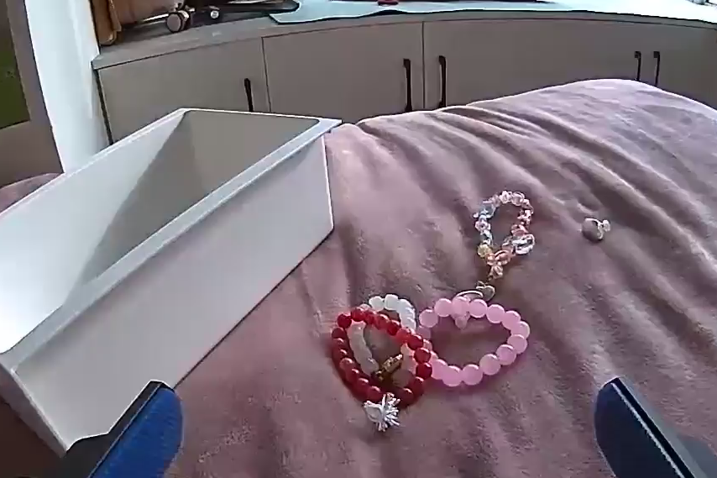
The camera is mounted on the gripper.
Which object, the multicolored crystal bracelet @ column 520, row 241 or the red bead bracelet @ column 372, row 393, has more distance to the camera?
multicolored crystal bracelet
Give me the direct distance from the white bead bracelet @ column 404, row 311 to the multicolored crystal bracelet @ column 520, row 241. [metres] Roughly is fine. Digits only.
0.11
